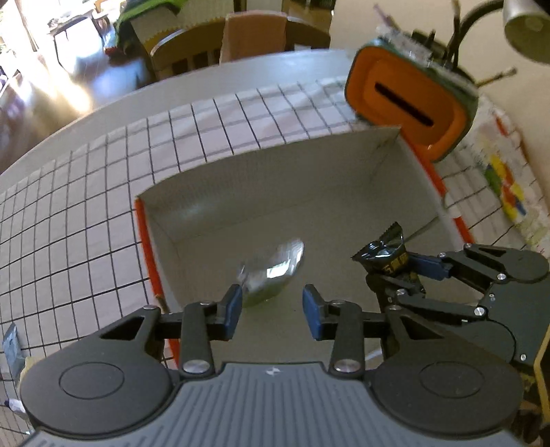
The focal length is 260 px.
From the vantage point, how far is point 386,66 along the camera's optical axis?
0.904 ft

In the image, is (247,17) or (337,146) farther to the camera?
(247,17)

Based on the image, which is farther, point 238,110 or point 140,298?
point 238,110

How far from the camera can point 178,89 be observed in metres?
0.393

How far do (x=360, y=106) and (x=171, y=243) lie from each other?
13.25 inches

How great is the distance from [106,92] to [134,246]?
6.668 feet

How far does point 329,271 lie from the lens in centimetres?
28.4

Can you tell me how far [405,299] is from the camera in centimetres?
15.2

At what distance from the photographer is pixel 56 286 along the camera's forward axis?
25.2 cm

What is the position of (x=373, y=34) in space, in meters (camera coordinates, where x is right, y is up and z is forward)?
(0.365, 0.703, 0.684)

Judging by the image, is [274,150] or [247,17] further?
[247,17]

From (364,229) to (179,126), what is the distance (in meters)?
0.307

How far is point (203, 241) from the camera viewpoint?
28.8cm

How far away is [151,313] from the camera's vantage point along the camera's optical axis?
0.087m

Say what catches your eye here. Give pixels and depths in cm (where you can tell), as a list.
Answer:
- open cardboard box [240, 172]: 22.9 cm
- colourful sheet [505, 185]

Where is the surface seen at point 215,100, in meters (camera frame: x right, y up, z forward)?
(-0.096, 0.211, 0.383)

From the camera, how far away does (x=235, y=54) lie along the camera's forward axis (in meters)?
0.549

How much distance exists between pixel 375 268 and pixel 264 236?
0.137m
